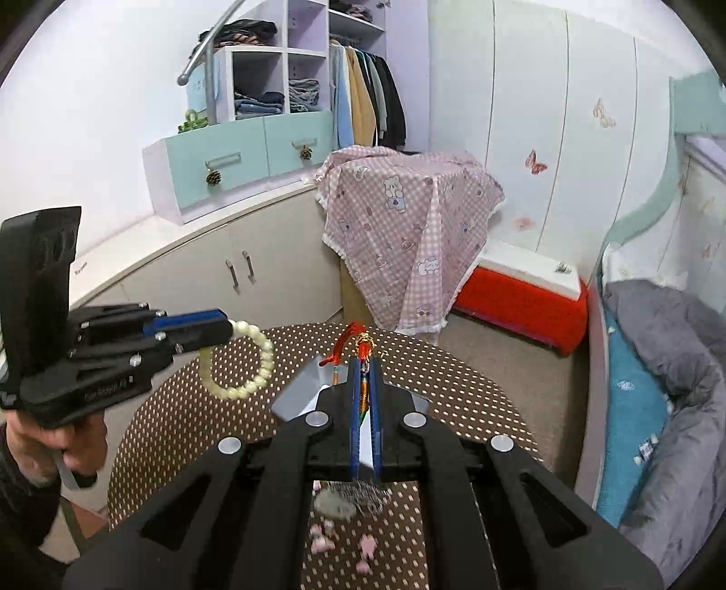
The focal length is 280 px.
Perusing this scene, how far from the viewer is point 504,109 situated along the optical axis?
3.483 ft

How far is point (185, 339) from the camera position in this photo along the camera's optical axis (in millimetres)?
141

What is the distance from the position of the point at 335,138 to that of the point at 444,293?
822 millimetres

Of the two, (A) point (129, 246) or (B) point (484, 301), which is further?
(B) point (484, 301)

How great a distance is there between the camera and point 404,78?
1170 mm

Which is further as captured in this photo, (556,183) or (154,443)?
(556,183)

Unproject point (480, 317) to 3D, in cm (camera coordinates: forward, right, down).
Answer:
(141.2, 63.6, 11.9)

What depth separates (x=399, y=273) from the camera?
105.4 centimetres

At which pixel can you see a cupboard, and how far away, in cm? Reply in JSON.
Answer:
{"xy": [203, 272], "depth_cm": 75.8}

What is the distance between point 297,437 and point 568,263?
5.542 feet

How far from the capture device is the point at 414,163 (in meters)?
1.055

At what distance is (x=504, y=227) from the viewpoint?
141.2 cm

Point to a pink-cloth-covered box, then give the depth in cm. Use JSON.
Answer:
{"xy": [409, 235], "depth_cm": 96.3}

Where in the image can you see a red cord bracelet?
(364, 345)

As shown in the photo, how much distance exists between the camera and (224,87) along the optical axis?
648mm

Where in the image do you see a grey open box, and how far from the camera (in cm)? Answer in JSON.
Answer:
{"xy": [299, 390], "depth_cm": 28.2}

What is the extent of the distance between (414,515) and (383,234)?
0.933 metres

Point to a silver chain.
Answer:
(358,495)

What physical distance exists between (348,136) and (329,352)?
1029 millimetres

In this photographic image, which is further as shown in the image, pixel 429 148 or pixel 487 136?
pixel 429 148

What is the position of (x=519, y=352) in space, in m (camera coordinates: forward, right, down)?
(1.268, 0.817, 0.293)

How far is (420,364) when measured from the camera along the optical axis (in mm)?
389
